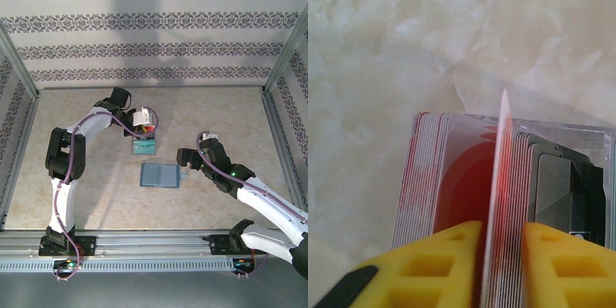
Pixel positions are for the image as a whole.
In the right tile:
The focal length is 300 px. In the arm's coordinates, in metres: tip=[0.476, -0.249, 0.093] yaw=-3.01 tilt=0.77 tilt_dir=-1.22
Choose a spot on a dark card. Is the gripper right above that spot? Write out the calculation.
Dark card: pixel (562, 191)
Spot straight below the gripper: (506, 236)
Offset right in the image ≈ 0.019 m
Offset up in the image ≈ 0.016 m
Image right, in the arm's axes = (cos(yaw), sin(yaw)) = (cos(-3.01), sin(-3.01)) = (-0.991, -0.131)
Image up, in the arm's axes = (-sin(yaw), cos(yaw)) = (0.131, -0.991)
Move = offset right * image right + offset up * image up = 0.019 * (-0.991, -0.131) + 0.016 * (0.131, -0.991) = (-0.017, -0.018) m
New position = tip + move = (0.476, -0.249) + (-0.017, -0.018) = (0.459, -0.267) m
Distance to move = sqrt((-0.017)^2 + (-0.018)^2) = 0.025 m
Lined up (within 0.02 m)? 0.025 >= 0.02, so no
